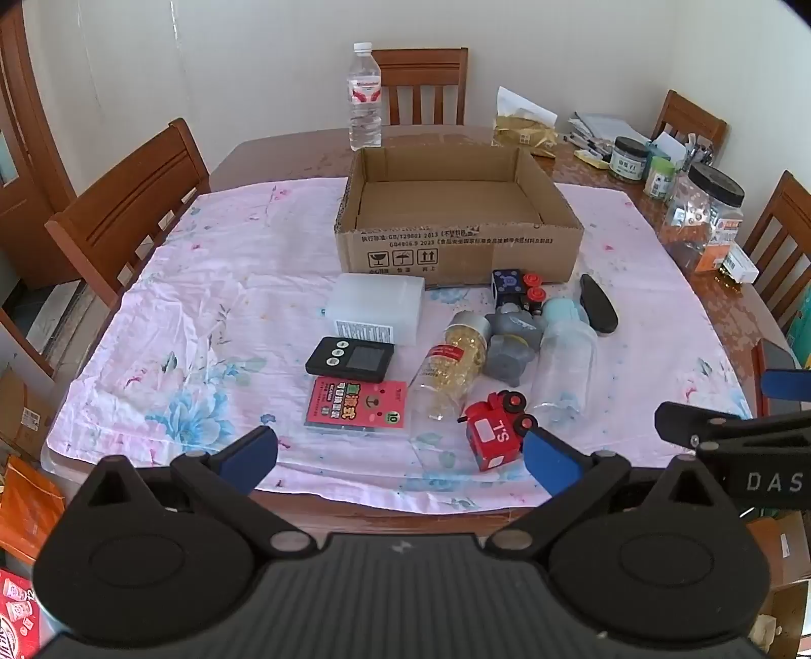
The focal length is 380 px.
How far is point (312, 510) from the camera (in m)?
0.253
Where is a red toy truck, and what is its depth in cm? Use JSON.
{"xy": [500, 424], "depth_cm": 26.6}
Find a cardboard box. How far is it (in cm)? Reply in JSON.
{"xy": [443, 214], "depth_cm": 47.3}
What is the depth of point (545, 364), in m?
0.296
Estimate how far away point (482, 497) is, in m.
0.253
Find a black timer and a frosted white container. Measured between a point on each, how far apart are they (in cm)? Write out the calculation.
Black timer: at (336, 358), depth ≈ 32.3 cm
Frosted white container: at (370, 307), depth ≈ 33.0 cm
Difference across the image ≈ 5.2 cm
Depth difference = 33.0 - 32.3 = 0.7 cm
Straight-line distance = √(difference across the image² + depth difference²) = √(5.2² + 0.7²) = 5.2 cm
